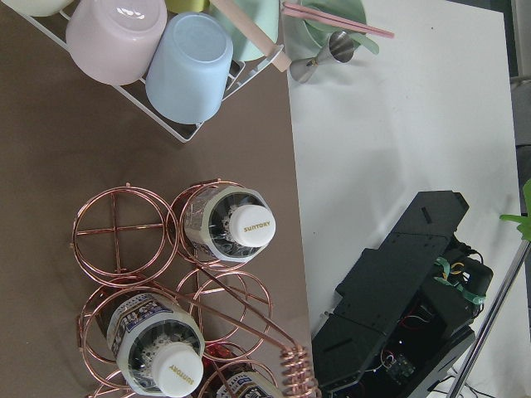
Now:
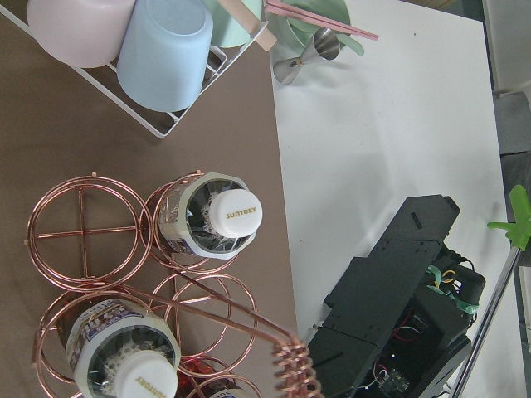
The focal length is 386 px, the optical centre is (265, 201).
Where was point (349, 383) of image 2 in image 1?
[356, 367]
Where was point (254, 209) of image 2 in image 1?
[268, 223]
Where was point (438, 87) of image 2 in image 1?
[454, 80]
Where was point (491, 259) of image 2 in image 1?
[502, 249]
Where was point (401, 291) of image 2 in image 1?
[408, 284]
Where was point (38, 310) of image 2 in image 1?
[77, 298]
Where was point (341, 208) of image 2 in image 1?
[353, 202]
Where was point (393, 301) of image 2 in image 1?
[400, 293]
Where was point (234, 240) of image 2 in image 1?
[250, 248]
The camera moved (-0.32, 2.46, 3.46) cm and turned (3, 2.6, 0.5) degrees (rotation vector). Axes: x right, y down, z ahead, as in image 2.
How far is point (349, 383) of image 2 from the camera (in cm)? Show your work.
In image 1: (356, 367)
Lens distortion: small
With the camera's turn undone = (356, 367) rotated by (-3, -2.6, -0.5) degrees = (341, 389)
Disparity in x = 341 - 349 = -8 px, too small to triangulate
Depth ≈ 47.6 cm
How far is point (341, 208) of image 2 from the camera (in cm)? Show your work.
In image 1: (353, 202)
Lens distortion: small
With the camera's turn undone = (353, 202) rotated by (-3, -2.6, -0.5) degrees = (335, 221)
Disparity in y = 221 - 208 = 13 px
Pixels from centre = 221 - 201 = 20 px
Depth = (focal length * move down - pixels from centre * move ahead) / disparity = (386 * 2.46 - 20 * 3.46) / 13 = (949.56 - 69.2) / 13 = 880.36 / 13 = 67.7 cm
